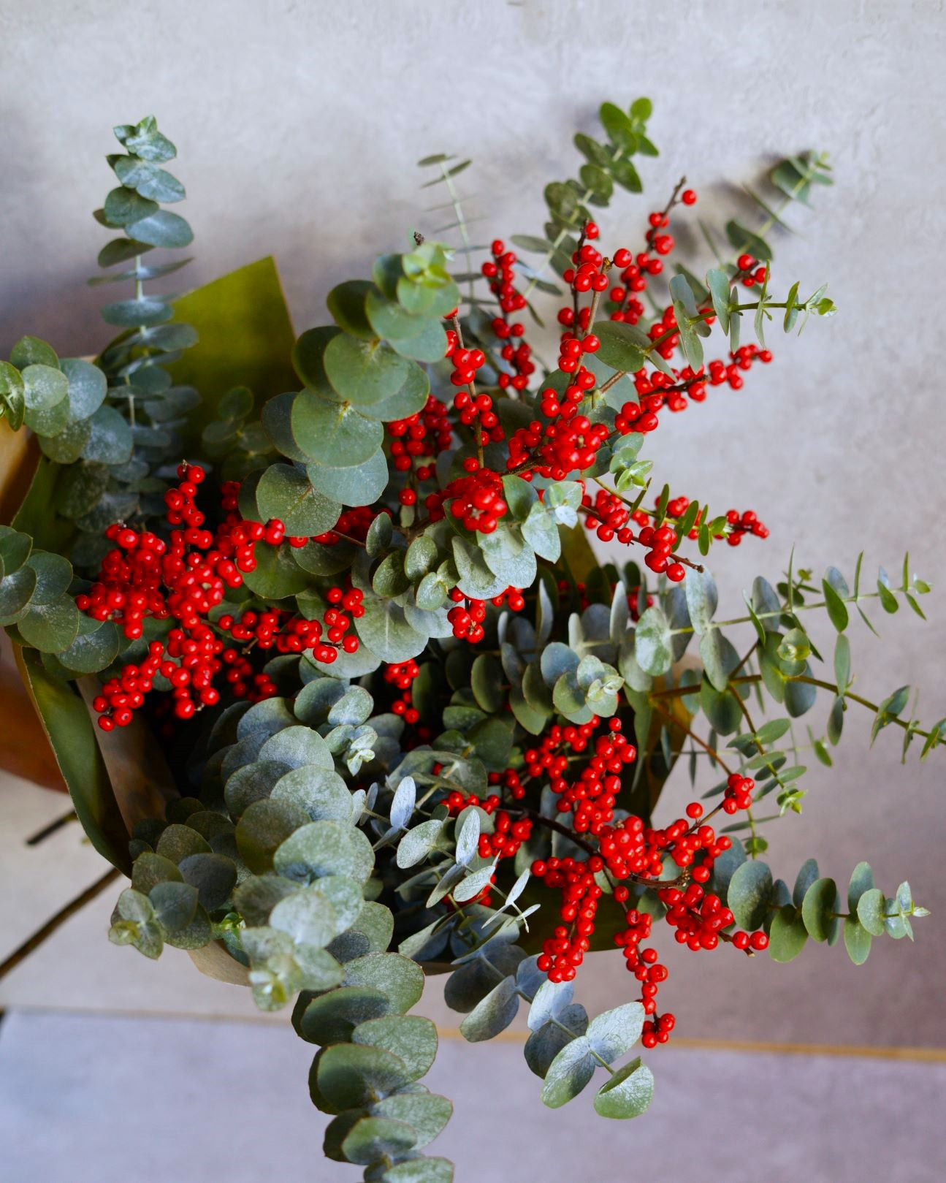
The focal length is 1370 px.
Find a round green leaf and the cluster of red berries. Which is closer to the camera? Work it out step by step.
Round green leaf: at (324, 852), depth ≈ 58.5 cm
Cluster of red berries: at (630, 865), depth ≈ 67.4 cm
Compare the depths: 58.5 < 67.4
Closer to the camera: round green leaf
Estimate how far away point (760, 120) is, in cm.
83.1
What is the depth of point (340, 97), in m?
0.817
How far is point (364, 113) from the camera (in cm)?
82.3
